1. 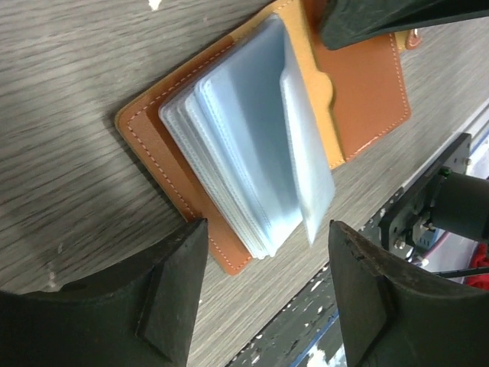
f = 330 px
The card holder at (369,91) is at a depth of 18.8 centimetres.
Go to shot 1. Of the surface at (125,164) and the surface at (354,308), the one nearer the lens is the surface at (354,308).
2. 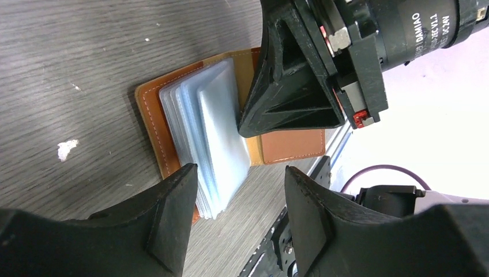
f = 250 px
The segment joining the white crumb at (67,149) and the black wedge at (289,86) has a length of 11.8 centimetres.
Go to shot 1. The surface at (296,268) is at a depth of 21.9 centimetres.
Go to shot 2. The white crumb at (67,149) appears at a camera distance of 10.9 centimetres.
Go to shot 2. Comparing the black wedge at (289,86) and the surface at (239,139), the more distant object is the surface at (239,139).
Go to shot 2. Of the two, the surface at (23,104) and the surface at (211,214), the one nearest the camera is the surface at (23,104).
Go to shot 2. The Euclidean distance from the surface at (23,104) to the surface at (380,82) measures 15.1 centimetres.
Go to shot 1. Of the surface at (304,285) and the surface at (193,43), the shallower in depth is the surface at (193,43).
